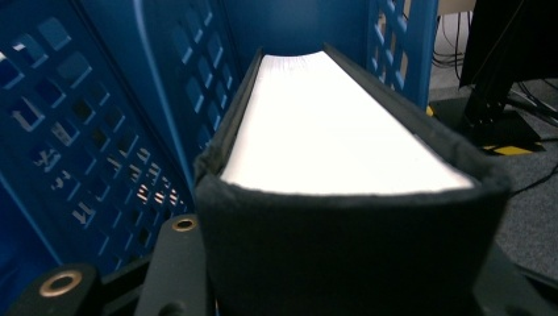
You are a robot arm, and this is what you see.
In three-dimensional space, how far apart are the point at [94, 170] and the point at [517, 236]?
44.0 in

Guess how far the point at [517, 236] is from the lens.
34.1 in

I need to know which of the point at [161, 123] and the point at [94, 170] is farther from the camera.
the point at [161, 123]

Along the camera's optical axis, how much farther is the point at [478, 96] than the point at [153, 15]?
39.8 in

Length of the straight line joining the point at [432, 87] and the point at [161, 123]?
59.0 in

